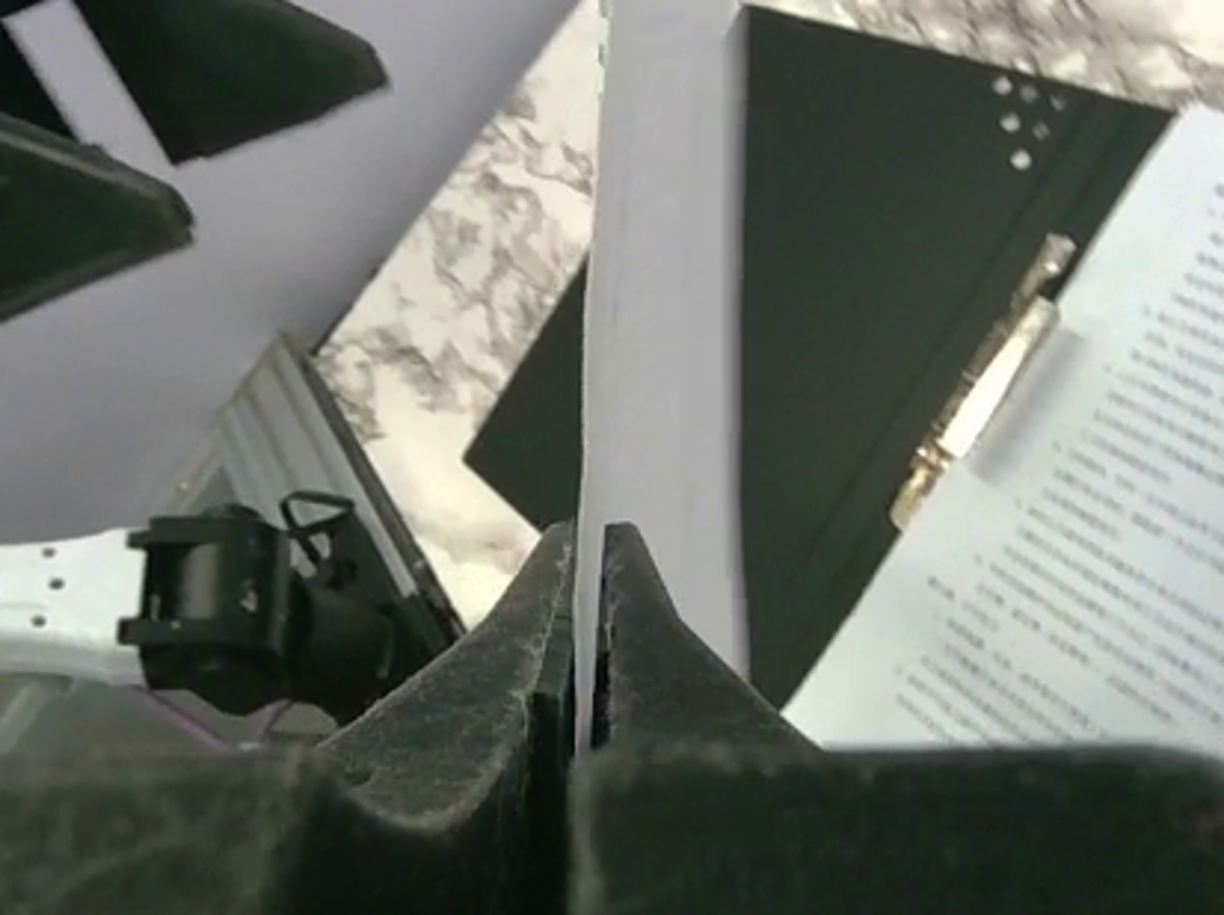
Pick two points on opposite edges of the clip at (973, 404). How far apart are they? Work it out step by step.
Real size: about 13.6 cm
Edge pixels: (900, 524), (1075, 242)
Size in pixels = sqrt((1075 - 900)^2 + (524 - 242)^2) = 332 px
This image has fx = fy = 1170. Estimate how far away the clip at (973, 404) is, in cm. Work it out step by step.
Distance from the camera = focal length * real size / size in pixels = 1170 * 13.6 / 332 = 47.9 cm
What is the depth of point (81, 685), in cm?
85.2
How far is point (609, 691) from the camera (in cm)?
8.8
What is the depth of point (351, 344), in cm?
79.0
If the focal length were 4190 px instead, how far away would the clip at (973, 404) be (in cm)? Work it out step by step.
Distance from the camera = focal length * real size / size in pixels = 4190 * 13.6 / 332 = 171.6 cm
